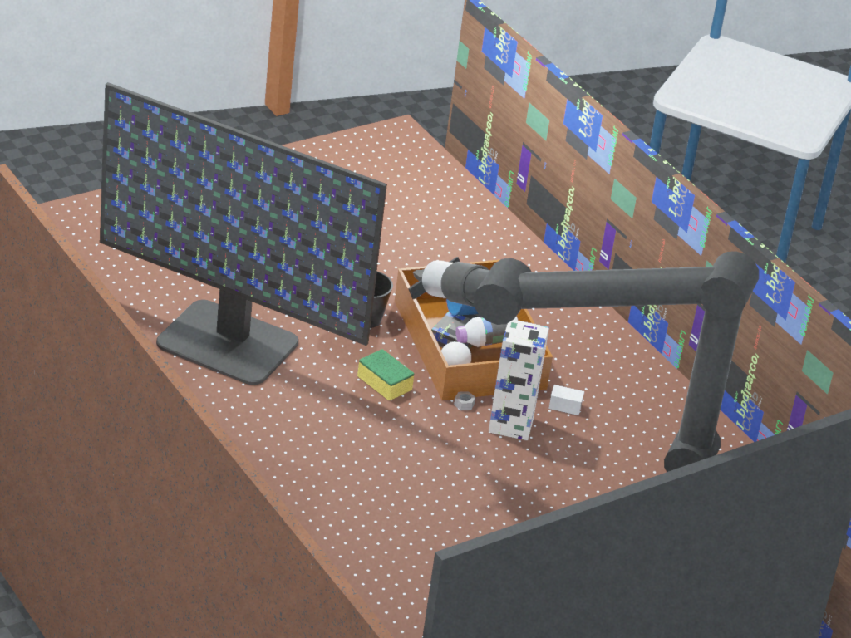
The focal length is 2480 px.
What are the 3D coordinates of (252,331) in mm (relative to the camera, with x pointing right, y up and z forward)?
(-314, -22, 4494)

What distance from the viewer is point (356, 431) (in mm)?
4311

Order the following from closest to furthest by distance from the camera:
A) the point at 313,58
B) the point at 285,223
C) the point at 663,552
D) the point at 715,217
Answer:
the point at 663,552 < the point at 285,223 < the point at 715,217 < the point at 313,58

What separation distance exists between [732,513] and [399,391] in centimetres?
68.0

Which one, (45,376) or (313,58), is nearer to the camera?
(45,376)

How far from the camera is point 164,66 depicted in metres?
6.650

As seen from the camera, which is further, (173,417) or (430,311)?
(430,311)

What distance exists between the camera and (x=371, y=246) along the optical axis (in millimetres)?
4199

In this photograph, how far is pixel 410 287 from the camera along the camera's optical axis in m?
4.074

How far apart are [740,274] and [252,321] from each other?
1.025m

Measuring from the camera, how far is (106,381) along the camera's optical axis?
14.615 feet

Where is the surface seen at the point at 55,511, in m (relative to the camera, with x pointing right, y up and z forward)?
(-0.726, -0.377, 4.857)

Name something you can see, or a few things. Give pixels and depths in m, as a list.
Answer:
- sponge (386, 375): 4.385 m
- block (566, 399): 4.401 m

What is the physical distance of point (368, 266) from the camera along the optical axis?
4.225 meters

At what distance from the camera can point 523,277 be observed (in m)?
3.926

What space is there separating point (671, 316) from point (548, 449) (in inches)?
20.86

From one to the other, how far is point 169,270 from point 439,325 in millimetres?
524

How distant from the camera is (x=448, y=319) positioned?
4544mm
